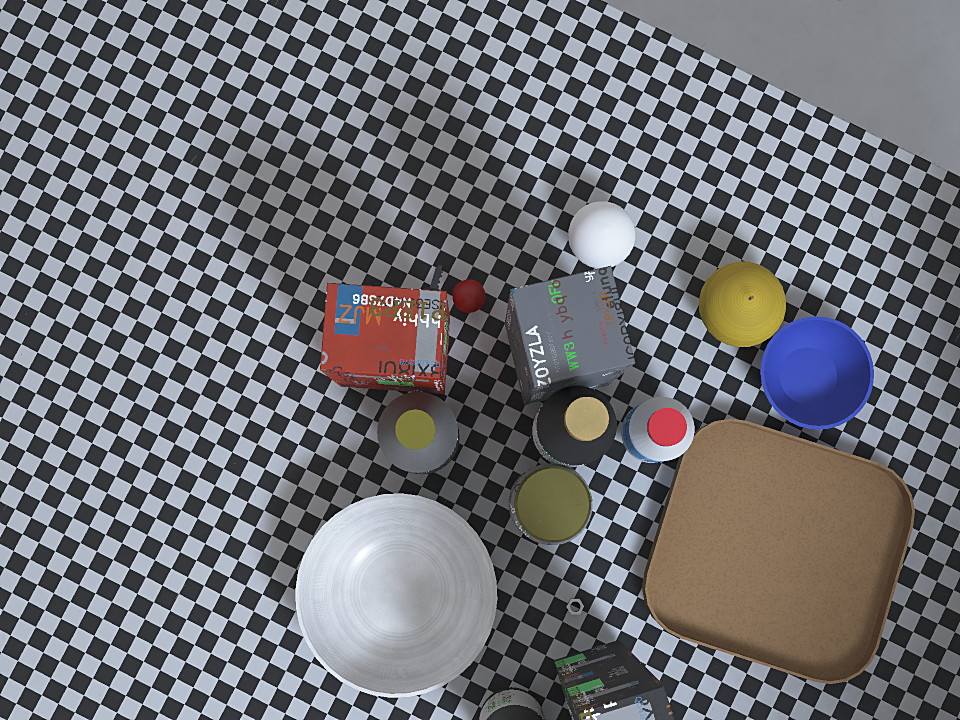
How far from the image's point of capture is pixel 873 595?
3.862 feet

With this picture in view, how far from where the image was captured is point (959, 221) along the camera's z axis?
1.211 metres

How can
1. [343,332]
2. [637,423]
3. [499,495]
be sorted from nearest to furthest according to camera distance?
[343,332] < [637,423] < [499,495]

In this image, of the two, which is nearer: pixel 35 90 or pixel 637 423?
pixel 637 423

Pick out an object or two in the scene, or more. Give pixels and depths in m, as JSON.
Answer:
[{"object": "jar", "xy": [550, 504], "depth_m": 1.077}, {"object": "ball", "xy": [601, 234], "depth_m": 1.152}]

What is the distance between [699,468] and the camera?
46.73 inches

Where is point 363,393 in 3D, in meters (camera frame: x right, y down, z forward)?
(-0.100, 0.029, 1.195)

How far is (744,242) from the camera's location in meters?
1.209

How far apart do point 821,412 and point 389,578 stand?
39.2 cm

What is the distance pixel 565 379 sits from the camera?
0.991m

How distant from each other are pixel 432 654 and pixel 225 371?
0.976 ft

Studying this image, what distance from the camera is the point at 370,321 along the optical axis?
1038mm

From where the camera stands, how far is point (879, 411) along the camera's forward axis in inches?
47.05

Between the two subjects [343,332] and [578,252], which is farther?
[578,252]

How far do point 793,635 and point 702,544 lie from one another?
0.107 m

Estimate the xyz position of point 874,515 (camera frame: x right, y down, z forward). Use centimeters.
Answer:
(33.5, 13.2, 118.4)

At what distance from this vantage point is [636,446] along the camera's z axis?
1119mm

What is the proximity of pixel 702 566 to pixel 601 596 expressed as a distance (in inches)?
3.51
